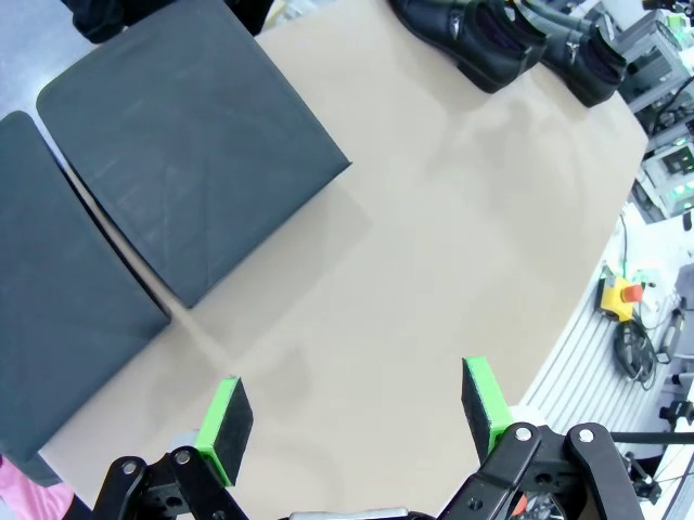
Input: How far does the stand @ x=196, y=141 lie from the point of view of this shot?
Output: Around 12.7 in.
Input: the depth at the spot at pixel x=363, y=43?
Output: Looks like 19.8 in.
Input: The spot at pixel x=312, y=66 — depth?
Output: 18.5 in, roughly.
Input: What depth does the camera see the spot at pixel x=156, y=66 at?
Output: Close to 11.8 in.
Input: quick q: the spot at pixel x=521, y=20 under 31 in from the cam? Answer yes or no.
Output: yes
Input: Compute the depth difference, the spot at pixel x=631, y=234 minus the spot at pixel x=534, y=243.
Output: The spot at pixel x=631, y=234 sits 9.5 in further back.
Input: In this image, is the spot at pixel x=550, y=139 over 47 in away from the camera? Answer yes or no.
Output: no
